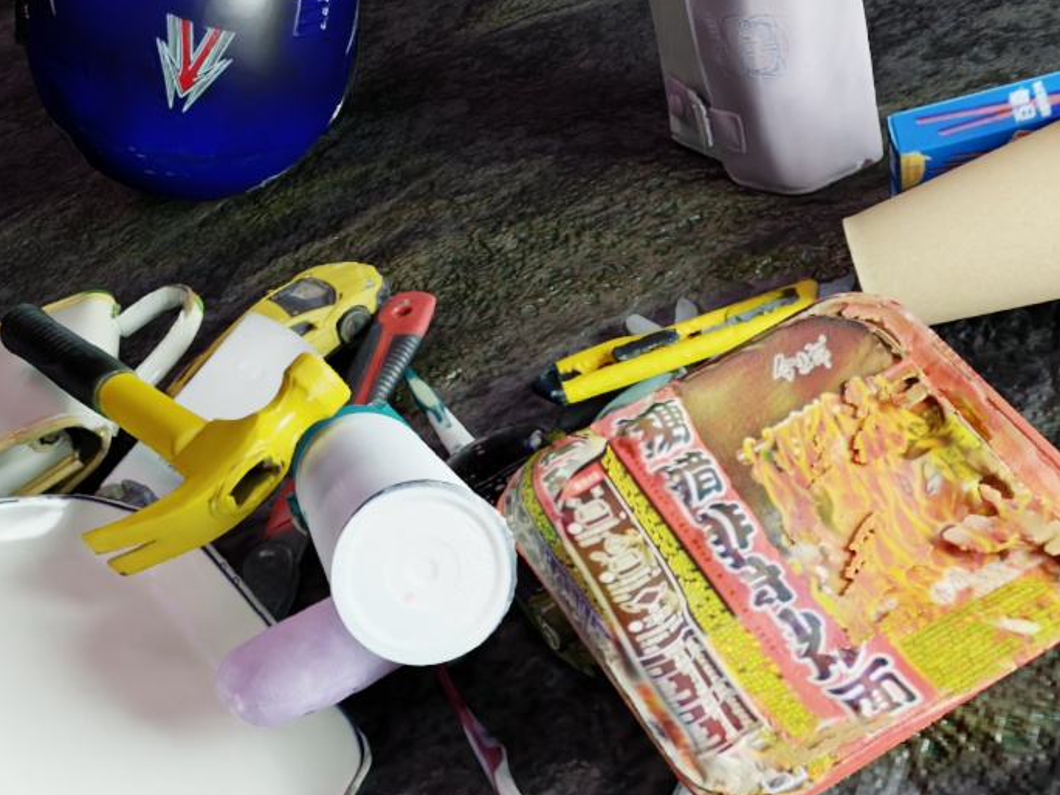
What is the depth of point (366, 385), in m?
0.74
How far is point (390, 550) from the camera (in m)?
0.57
